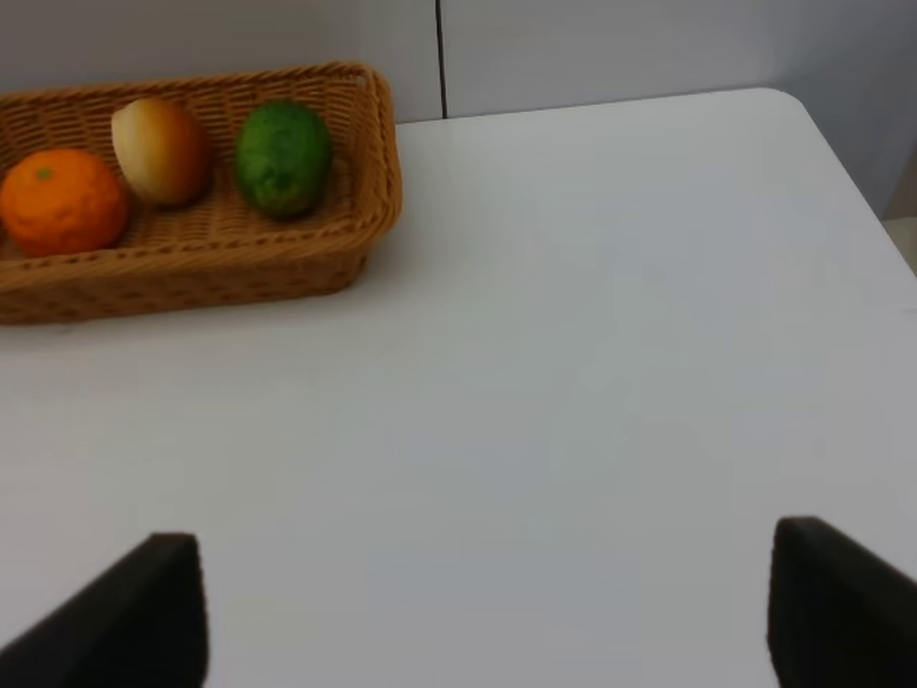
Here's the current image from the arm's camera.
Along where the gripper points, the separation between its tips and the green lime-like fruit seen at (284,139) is 399 millimeters.
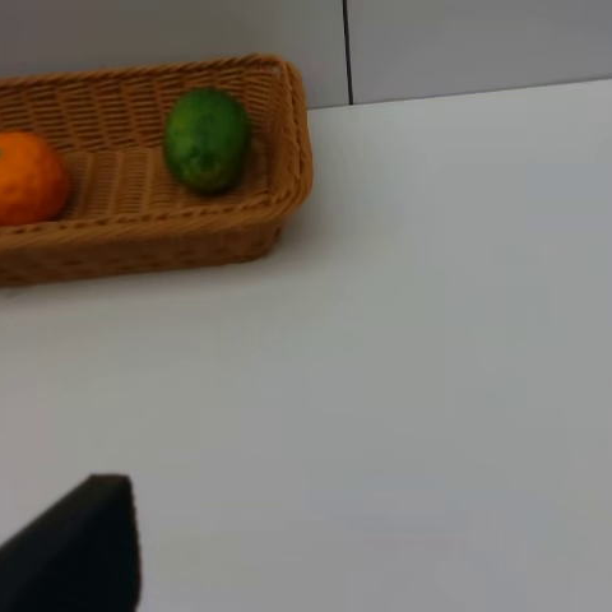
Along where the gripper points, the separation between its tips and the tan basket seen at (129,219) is 335 millimeters.
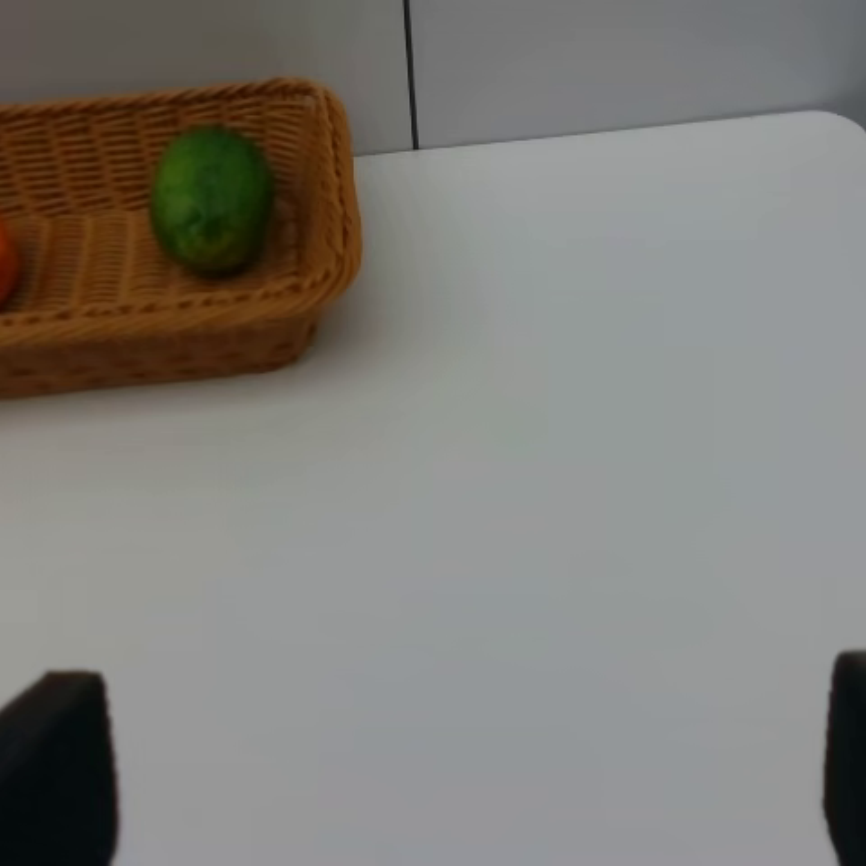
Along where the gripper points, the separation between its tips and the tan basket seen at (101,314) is 333 millimeters.
